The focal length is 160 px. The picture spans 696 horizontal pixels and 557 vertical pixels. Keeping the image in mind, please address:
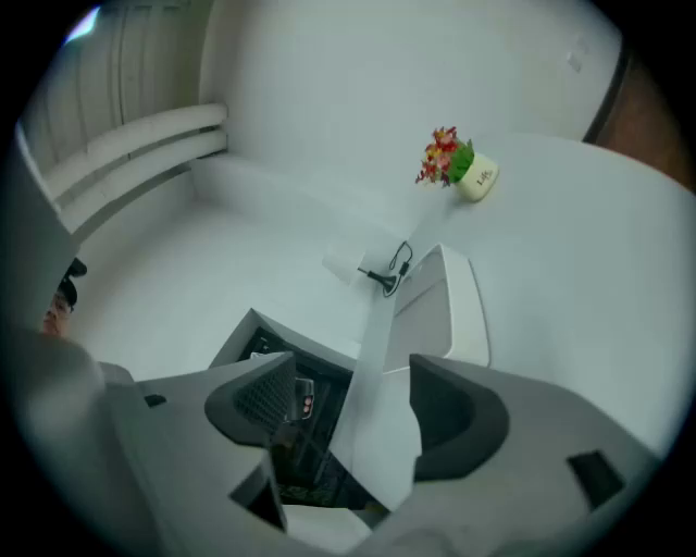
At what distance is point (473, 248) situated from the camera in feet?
1.062

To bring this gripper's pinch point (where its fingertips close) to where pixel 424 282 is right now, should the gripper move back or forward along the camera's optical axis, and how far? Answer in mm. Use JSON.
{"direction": "forward", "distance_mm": 225}

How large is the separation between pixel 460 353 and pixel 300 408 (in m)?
0.280

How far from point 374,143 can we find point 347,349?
1144 millimetres

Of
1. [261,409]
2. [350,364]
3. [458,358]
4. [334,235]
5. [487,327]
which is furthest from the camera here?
[334,235]

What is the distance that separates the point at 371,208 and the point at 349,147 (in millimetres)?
405

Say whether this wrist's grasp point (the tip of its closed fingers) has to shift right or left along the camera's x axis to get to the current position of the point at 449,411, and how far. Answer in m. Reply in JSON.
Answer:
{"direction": "right", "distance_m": 0.046}

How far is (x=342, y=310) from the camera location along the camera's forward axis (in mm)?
941

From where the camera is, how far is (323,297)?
0.957 meters

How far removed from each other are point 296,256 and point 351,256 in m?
0.523

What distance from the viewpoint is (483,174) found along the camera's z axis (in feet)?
0.988

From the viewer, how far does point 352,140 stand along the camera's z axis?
78.9 cm

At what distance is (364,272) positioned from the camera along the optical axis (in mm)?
814

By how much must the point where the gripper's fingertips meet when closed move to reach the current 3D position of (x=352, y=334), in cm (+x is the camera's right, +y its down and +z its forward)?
(2.5, 26.8, 76.3)

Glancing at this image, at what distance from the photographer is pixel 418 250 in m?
0.662

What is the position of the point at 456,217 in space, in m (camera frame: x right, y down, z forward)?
(0.337, -0.187, 0.448)

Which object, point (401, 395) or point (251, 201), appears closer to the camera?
point (401, 395)

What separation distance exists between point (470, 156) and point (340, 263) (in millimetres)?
602

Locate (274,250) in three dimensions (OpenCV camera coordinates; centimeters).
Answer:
(-51.2, -17.3, 105.3)

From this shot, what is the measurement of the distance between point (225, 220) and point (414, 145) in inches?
55.85

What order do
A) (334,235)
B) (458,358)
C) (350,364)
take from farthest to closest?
(334,235) → (350,364) → (458,358)

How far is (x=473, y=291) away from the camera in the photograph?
25.5 cm

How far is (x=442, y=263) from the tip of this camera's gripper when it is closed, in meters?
0.279

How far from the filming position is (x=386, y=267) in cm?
107.5

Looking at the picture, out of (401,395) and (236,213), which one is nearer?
(401,395)

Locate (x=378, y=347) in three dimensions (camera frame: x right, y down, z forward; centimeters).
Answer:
(11.6, 28.3, 61.2)

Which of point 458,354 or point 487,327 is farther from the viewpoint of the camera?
point 487,327
